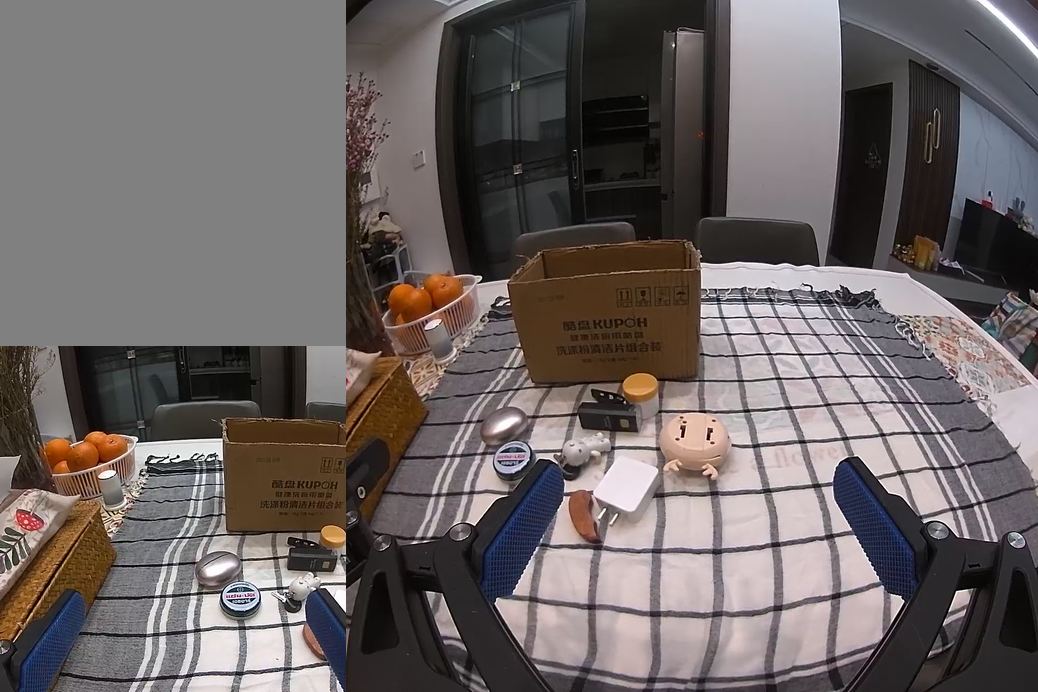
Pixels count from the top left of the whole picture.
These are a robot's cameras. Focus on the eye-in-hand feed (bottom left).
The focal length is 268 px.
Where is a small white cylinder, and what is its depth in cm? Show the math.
Location: (113, 489)
Opposite edges: (106, 470), (116, 510)
Apparent span = sqrt((116 - 106)^2 + (510 - 470)^2) = 41 px
Real span ≈ 8.1 cm
Depth = focal length * real span / apparent span = 268 * 8.1 / 41 = 52.9 cm
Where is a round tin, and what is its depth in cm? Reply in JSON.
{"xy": [241, 599], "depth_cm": 29.6}
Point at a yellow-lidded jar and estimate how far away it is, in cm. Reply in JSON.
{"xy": [333, 538], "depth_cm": 33.7}
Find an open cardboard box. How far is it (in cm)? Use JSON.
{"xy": [299, 476], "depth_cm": 35.3}
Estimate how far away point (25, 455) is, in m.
0.40
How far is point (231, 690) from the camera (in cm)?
22.1
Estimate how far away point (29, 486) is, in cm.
41.9
